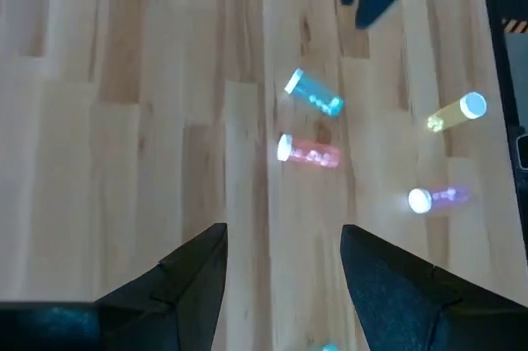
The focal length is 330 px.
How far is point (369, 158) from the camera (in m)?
0.372
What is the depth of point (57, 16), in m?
0.326
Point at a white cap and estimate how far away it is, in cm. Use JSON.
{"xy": [472, 101], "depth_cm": 33.3}
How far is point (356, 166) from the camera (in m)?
0.367
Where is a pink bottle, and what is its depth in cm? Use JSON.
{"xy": [297, 150], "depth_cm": 34.4}
